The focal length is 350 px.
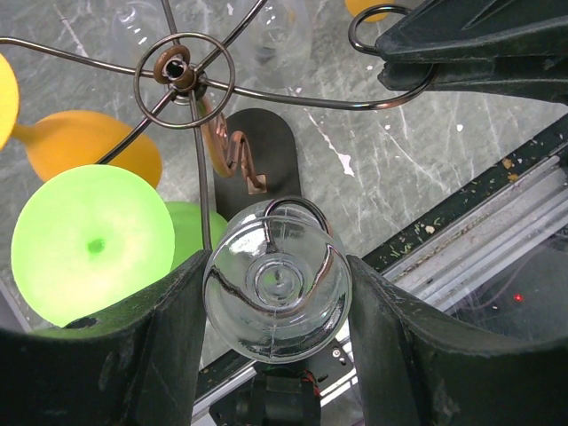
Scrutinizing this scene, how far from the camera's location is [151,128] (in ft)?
1.68

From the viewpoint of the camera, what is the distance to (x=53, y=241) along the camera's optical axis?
15.7cm

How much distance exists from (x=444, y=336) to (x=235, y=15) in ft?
1.88

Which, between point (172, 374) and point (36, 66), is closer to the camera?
point (172, 374)

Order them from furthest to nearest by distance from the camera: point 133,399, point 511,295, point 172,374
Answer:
1. point 511,295
2. point 172,374
3. point 133,399

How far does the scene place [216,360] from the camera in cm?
48.5

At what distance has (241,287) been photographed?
12.8 cm

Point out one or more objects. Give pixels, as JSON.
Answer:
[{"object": "clear wine glass", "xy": [276, 302]}, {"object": "green glass", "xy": [93, 243]}, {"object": "orange glass", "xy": [80, 142]}]

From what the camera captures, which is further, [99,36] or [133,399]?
[99,36]

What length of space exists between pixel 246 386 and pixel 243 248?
0.41 m

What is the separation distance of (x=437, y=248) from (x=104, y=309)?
487 millimetres

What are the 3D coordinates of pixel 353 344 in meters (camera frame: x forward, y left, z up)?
(0.131, -0.027, -0.049)

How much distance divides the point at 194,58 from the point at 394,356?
538 millimetres

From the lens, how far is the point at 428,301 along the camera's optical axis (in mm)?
485

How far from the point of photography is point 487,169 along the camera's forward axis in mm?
503

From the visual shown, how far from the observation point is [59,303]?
0.504ft

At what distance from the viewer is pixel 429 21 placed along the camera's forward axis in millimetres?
155

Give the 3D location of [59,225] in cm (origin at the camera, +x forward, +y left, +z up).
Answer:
(15.7, 10.2, -0.5)
